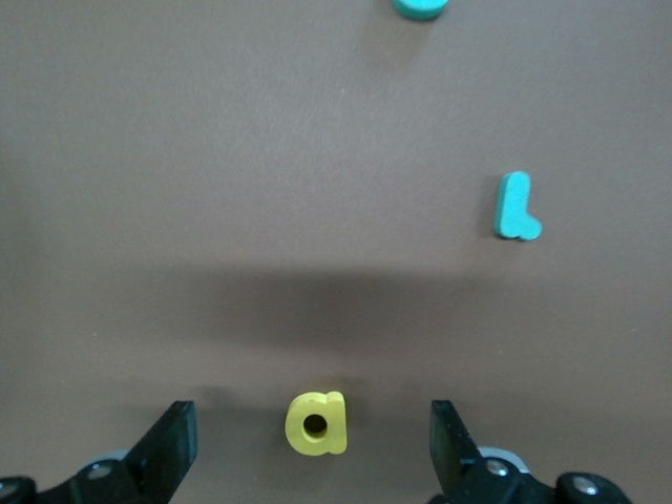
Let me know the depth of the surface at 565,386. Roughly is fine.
0.17 metres.
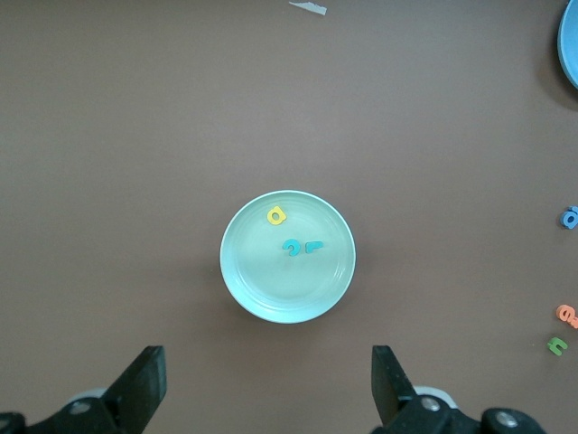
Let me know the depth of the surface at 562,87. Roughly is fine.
0.52 metres.
